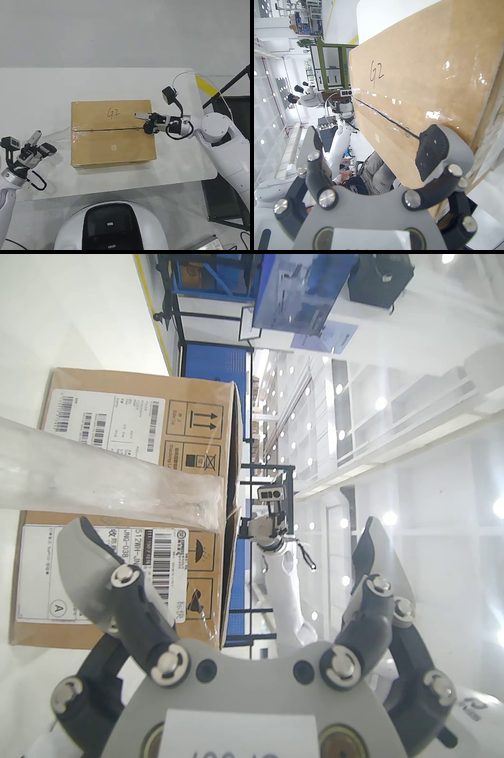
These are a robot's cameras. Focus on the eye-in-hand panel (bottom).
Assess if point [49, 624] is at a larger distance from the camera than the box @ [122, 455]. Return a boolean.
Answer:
True
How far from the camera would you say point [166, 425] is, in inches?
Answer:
7.8
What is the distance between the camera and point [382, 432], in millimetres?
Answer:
4860
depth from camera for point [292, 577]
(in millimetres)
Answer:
593
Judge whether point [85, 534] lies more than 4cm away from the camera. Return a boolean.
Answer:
True
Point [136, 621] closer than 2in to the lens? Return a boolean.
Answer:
False
